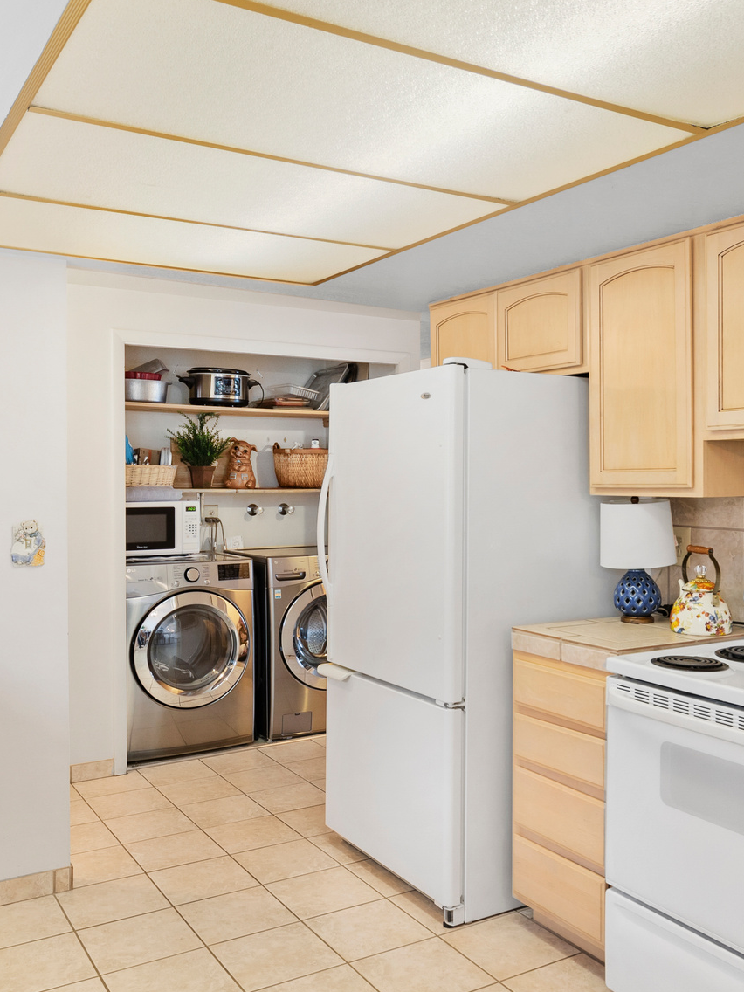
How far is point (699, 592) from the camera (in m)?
2.77
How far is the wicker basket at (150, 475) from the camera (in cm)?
453.5
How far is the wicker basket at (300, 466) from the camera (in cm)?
505.5
